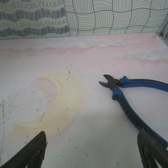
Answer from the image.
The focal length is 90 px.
[request] To grab the yellow crescent seen at (66, 102), do I steer left or right?
[reply] Left.
[request] remaining fingertip advance to the yellow crescent seen at (66, 102)?
[reply] Around 9.6 cm.
